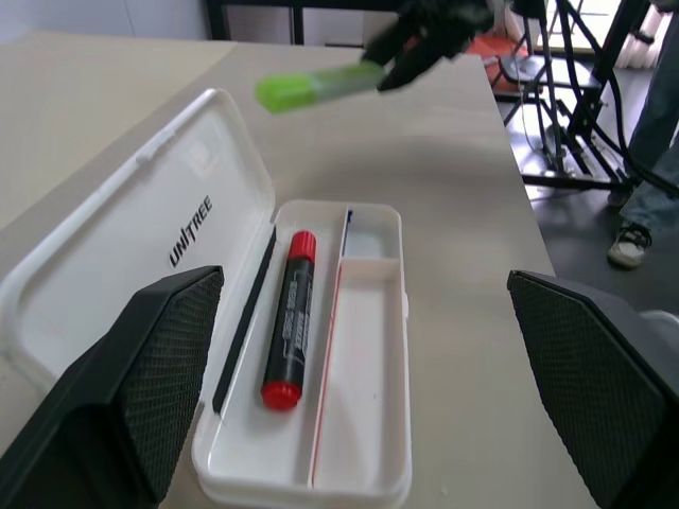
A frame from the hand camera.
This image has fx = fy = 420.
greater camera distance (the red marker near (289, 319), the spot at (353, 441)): the red marker near (289, 319)
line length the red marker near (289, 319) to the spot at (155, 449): 14.7 cm
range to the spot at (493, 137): 40.8 cm
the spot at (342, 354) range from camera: 20.4 cm
